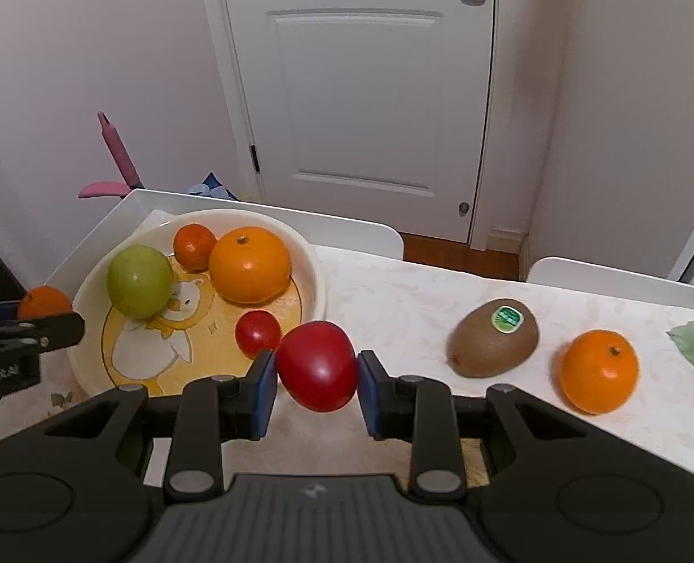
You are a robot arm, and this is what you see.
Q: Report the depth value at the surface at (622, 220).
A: 0.500 m
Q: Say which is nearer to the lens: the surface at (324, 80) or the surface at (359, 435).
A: the surface at (359, 435)
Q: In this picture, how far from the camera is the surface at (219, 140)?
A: 1.262 m
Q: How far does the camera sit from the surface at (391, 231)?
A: 0.322 m
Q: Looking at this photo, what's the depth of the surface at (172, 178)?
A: 1.089 m
